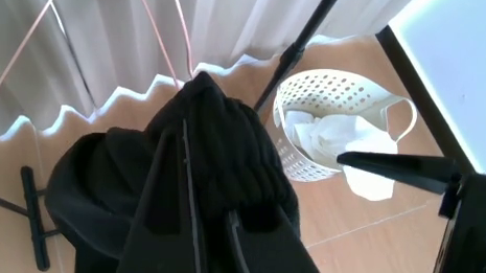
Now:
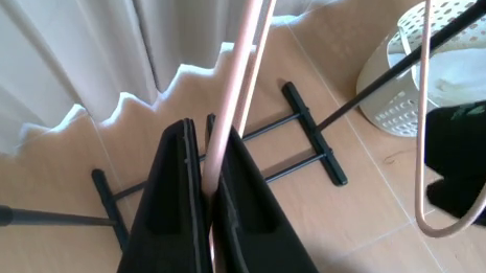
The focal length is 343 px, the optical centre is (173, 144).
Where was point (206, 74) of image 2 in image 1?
[139, 98]
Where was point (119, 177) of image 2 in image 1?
[45, 176]
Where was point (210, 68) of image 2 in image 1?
[142, 93]
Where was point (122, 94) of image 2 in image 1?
[63, 107]
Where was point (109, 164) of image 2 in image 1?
[38, 165]
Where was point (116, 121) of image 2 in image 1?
[57, 130]
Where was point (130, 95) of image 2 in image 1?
[70, 108]
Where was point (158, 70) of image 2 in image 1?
[91, 90]
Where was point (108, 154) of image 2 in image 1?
[40, 156]
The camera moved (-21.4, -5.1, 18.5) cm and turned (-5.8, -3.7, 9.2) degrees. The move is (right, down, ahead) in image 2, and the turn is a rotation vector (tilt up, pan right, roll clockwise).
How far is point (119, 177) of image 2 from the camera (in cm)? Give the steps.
In image 1: (45, 176)
Lens distortion: small
Corrected for the turn = (45, 176) rotated by (5.8, 3.7, -9.2) degrees = (74, 159)
Disparity in x = 74 - 119 = -45 px
Pixels from centre = 74 - 173 = -99 px
Depth = (focal length · move right - pixels from centre · move ahead) / disparity = (343 · (-21.4) - (-99) · 18.5) / (-45) = (-7340.2 - (-1831.5)) / (-45) = -5508.7 / (-45) = 122.4 cm
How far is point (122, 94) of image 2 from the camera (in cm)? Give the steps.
In image 1: (63, 107)
Lens distortion: small
Corrected for the turn = (63, 107) rotated by (5.8, 3.7, -9.2) degrees = (78, 89)
Disparity in x = 78 - 122 = -44 px
Pixels from centre = 78 - 173 = -95 px
Depth = (focal length · move right - pixels from centre · move ahead) / disparity = (343 · (-21.4) - (-95) · 18.5) / (-44) = (-7340.2 - (-1757.5)) / (-44) = -5582.7 / (-44) = 126.9 cm
